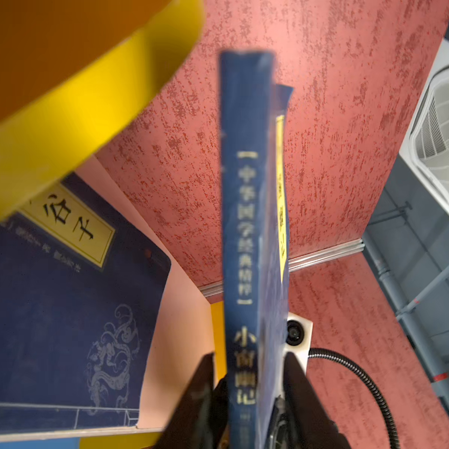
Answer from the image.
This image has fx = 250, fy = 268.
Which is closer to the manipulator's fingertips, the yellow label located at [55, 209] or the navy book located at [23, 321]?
the navy book
